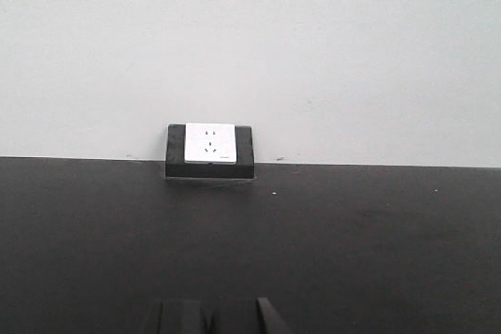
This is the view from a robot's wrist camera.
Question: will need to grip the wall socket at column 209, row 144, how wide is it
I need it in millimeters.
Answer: 85 mm

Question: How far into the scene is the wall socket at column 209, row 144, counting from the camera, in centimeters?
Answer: 77.1 cm

